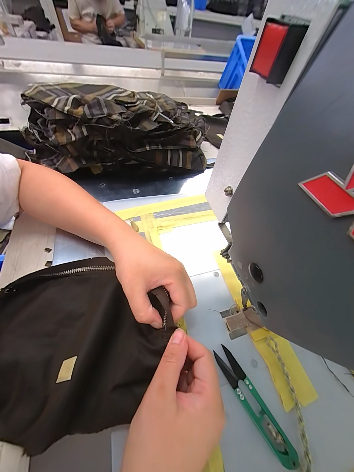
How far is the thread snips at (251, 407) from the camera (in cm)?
17.9
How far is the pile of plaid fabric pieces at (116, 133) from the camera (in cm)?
35.6
